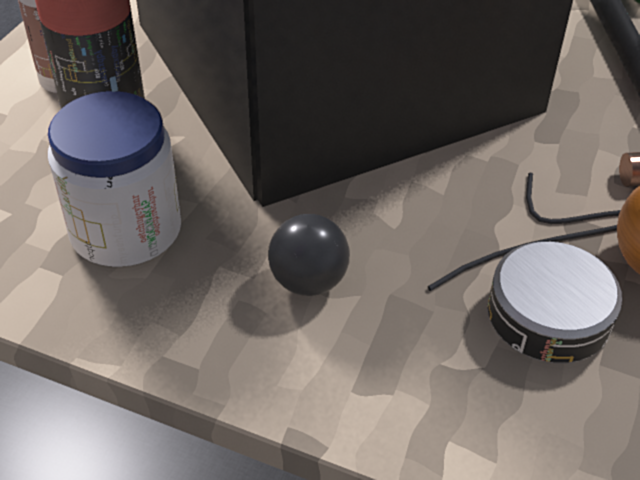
- physical length of the jar at (114,178): 12.2 centimeters
- measured depth of the ball at (308,254): 61.6 centimeters
- camera range to the jar at (114,178): 61.0 centimeters
- measured depth of the can at (553,302): 61.0 centimeters
